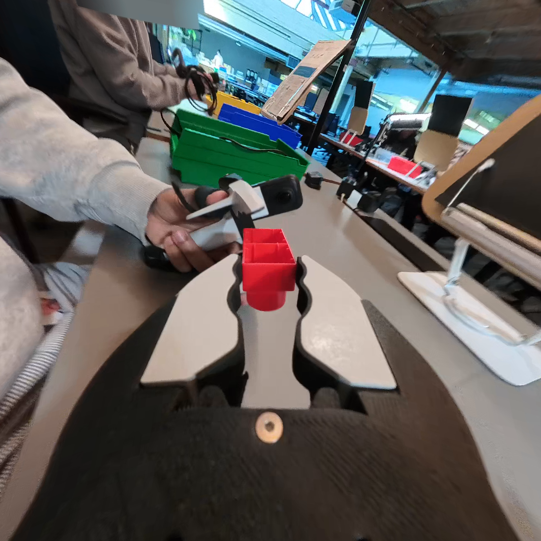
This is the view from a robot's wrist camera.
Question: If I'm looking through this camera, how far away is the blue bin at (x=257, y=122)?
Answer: 81.5cm.

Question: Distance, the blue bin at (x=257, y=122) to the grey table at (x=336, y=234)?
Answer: 57.3cm.

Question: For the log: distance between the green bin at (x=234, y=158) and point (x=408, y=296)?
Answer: 42.6cm.

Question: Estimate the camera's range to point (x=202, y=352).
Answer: 7.1cm.

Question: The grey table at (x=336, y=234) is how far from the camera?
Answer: 51.6cm.

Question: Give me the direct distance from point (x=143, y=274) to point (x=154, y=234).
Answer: 4.6cm.

